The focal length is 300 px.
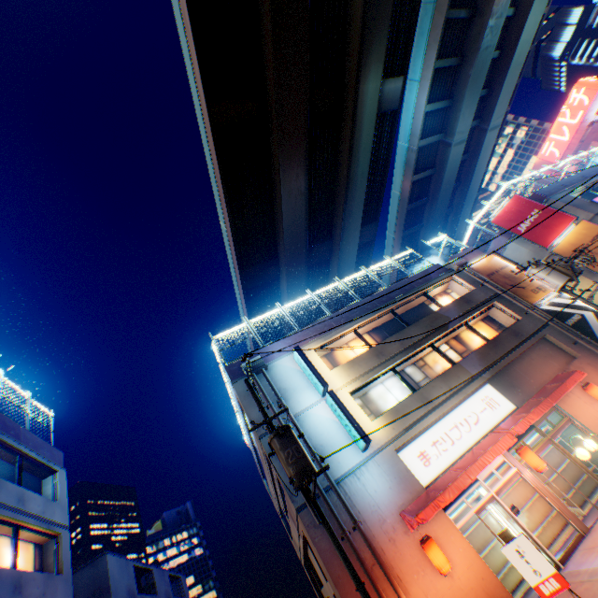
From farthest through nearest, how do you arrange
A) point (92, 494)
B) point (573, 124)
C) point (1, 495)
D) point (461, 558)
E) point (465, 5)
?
point (92, 494), point (573, 124), point (465, 5), point (1, 495), point (461, 558)

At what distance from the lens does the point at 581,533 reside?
10.2m

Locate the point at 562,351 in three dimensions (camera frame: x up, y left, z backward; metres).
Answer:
(-2.77, -13.79, -15.67)

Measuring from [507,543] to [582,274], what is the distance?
1903 centimetres

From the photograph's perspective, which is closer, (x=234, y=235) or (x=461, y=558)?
(x=461, y=558)

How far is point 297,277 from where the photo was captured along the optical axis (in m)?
31.3

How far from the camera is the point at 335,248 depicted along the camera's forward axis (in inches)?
1289

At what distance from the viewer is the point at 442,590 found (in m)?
9.12

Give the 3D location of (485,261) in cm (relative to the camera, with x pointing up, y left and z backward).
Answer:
(260, -1280, -2053)

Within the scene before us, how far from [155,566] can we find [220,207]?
29157 mm

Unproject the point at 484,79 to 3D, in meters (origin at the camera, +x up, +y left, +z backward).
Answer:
(19.87, -16.82, -27.11)

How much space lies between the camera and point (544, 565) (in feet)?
25.0

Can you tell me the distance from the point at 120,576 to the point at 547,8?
56.4 meters

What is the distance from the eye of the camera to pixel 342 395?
1377 centimetres

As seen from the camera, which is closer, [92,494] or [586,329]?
[586,329]

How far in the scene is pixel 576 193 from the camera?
23391mm

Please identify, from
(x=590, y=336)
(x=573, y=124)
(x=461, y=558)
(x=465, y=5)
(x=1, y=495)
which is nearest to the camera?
(x=461, y=558)

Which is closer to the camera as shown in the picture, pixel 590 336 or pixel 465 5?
pixel 590 336

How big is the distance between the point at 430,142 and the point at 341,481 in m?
31.7

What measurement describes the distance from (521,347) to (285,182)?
19.2 meters

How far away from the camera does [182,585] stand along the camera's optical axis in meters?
27.5

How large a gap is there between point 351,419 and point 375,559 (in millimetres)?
4306

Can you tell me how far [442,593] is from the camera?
9070 millimetres
